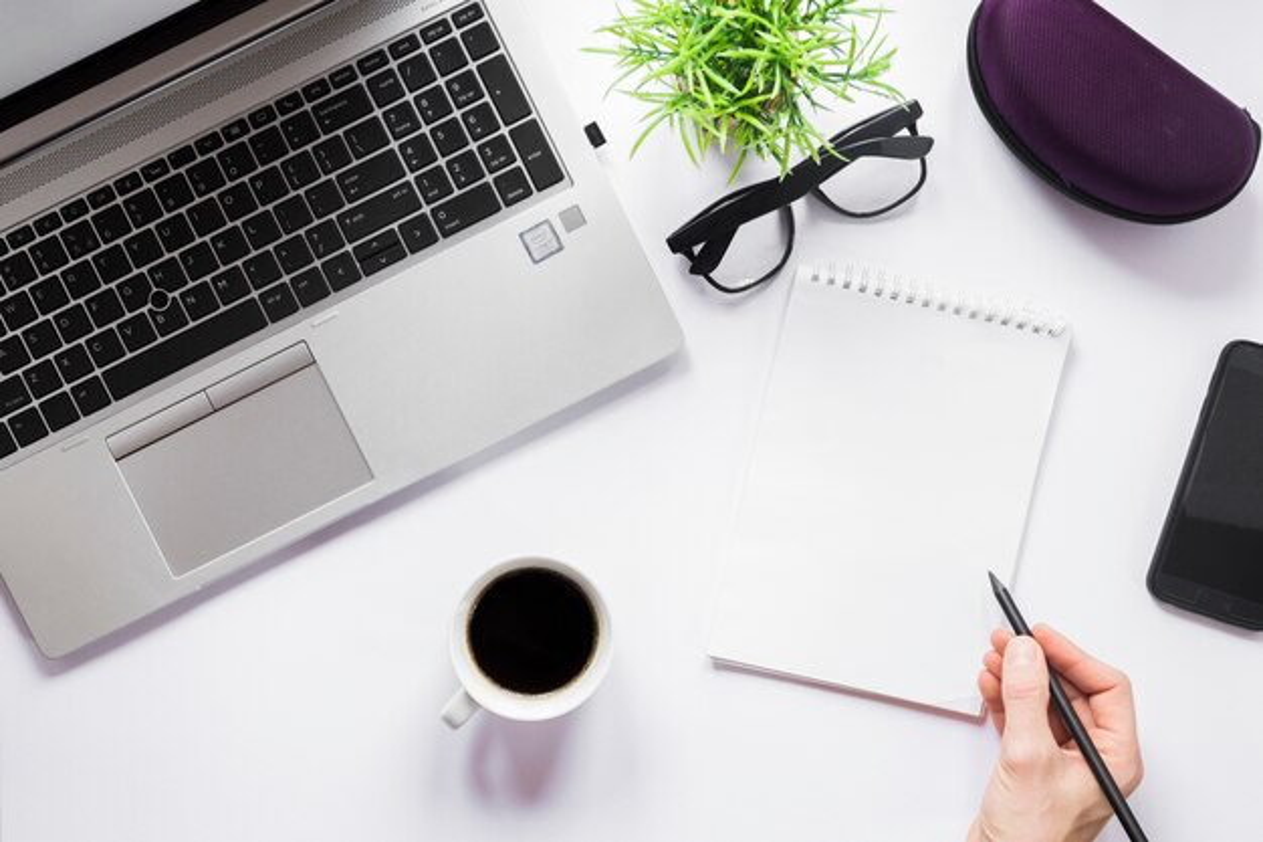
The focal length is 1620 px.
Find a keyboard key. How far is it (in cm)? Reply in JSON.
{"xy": [378, 213], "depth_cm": 82.9}
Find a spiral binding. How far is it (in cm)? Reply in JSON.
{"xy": [939, 299], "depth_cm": 88.1}
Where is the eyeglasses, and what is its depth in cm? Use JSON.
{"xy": [804, 182], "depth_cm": 86.6}
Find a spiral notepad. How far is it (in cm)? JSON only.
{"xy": [888, 485], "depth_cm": 88.5}
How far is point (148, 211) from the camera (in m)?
0.83
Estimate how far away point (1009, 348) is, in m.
0.88
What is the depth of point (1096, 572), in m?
0.90
